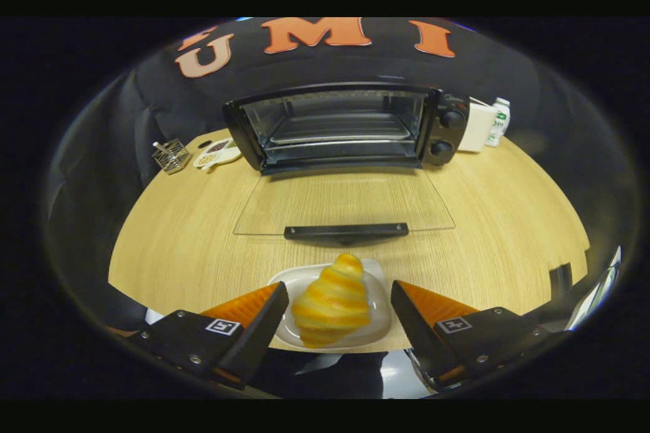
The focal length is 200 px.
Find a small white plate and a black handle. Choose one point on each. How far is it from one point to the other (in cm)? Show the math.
Small white plate: at (378, 308), depth ~ 21.7 cm
Black handle: at (345, 231), depth ~ 24.4 cm
Gap in the image plane ~ 11.1 cm
Depth gap = 24.4 - 21.7 = 2.7 cm
Straight-line distance = sqrt(gap in the image plane**2 + depth gap**2) = sqrt(11.1**2 + 2.7**2) = 11.4 cm
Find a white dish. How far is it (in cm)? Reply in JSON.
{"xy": [216, 153], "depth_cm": 49.6}
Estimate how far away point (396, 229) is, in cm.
24.4
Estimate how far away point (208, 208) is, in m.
0.372
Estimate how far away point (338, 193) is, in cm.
35.4
